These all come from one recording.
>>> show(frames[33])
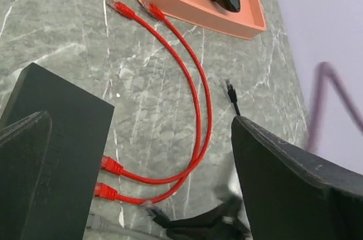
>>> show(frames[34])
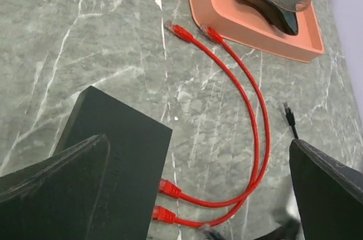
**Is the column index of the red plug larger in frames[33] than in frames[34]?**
no

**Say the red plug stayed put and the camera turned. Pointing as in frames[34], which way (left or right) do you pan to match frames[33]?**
right

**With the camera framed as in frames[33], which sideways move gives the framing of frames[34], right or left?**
left

